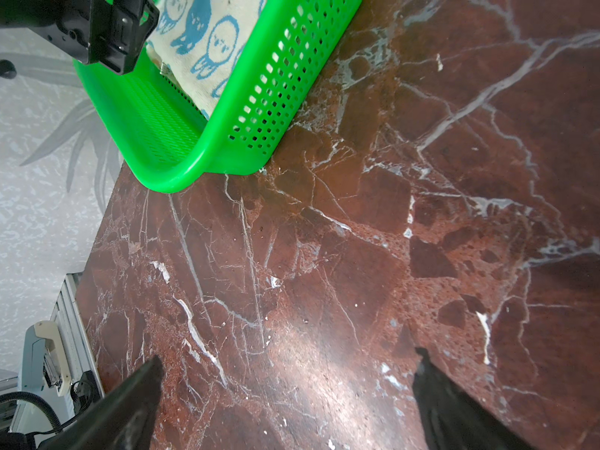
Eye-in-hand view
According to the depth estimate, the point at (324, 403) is 19.9 centimeters from the camera.
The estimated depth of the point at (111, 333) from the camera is 38.9 centimeters.
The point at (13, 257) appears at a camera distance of 43.5 centimeters.
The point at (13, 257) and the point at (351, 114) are 63.1 centimeters apart.
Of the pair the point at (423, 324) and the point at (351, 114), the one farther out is the point at (351, 114).
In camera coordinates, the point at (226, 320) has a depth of 26.2 centimeters.
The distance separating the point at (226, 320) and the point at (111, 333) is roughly 27.0 centimeters.
